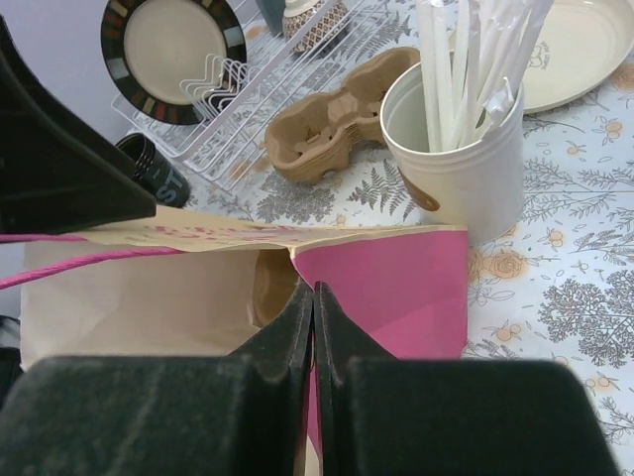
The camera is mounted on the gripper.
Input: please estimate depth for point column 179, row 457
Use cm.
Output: 2.9 cm.
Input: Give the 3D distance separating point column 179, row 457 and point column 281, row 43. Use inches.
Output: 30.9 in.
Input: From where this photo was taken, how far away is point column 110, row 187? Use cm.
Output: 21.8 cm.
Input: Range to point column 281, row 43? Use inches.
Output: 28.1 in.
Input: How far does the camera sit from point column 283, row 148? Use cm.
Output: 49.4 cm.
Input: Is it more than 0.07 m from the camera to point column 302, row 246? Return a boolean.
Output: True
